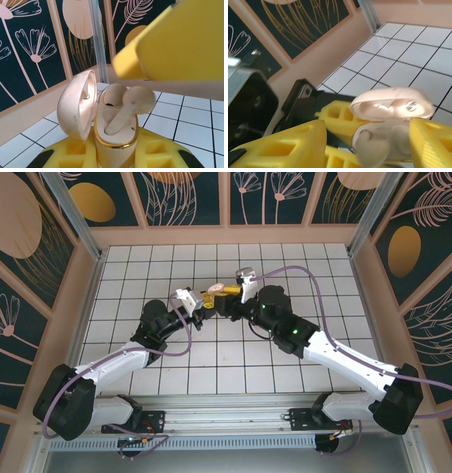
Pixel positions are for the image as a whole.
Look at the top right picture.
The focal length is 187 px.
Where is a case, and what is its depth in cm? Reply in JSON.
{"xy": [393, 107], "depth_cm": 11.8}
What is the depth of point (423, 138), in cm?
7.1
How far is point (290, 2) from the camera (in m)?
0.634
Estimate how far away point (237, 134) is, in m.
0.095
